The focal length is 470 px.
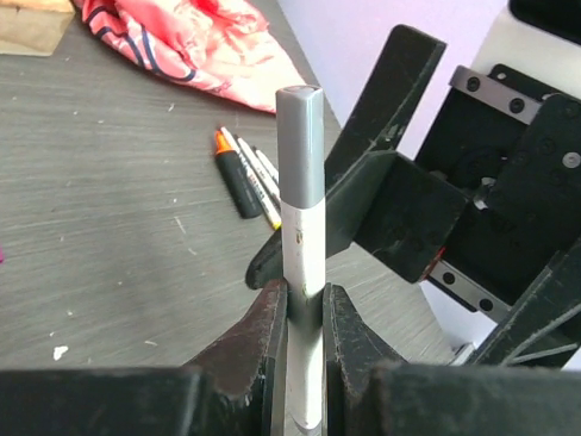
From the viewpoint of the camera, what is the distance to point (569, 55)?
17.5cm

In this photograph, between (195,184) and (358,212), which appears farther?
(195,184)

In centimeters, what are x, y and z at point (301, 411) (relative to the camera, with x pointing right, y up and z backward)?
(0.4, -6.8, -16.0)

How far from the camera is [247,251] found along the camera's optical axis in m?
0.46

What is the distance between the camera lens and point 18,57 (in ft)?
1.26

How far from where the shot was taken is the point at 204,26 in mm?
521

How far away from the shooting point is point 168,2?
18.00 inches

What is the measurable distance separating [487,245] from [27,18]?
357mm

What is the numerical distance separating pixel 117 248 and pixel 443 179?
0.859ft

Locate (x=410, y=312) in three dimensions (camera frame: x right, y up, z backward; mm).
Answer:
(164, -130, -631)

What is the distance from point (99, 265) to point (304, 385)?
24.3 cm

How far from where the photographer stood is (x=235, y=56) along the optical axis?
563 mm

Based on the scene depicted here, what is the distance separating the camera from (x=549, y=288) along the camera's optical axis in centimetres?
14.5

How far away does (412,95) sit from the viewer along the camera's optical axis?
0.18 meters

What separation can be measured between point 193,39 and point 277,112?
403 mm

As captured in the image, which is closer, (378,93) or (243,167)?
(378,93)

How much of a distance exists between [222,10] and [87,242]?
0.31m

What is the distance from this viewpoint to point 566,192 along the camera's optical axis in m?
0.17

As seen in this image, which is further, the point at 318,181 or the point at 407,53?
the point at 407,53

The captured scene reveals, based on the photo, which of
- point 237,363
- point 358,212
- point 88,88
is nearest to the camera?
point 237,363

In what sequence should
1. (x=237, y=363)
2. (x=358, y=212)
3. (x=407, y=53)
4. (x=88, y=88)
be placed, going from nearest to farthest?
(x=237, y=363)
(x=407, y=53)
(x=358, y=212)
(x=88, y=88)

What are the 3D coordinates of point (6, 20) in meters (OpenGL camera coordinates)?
(-0.204, 0.142, -0.349)

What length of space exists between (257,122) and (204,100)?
3.12 inches
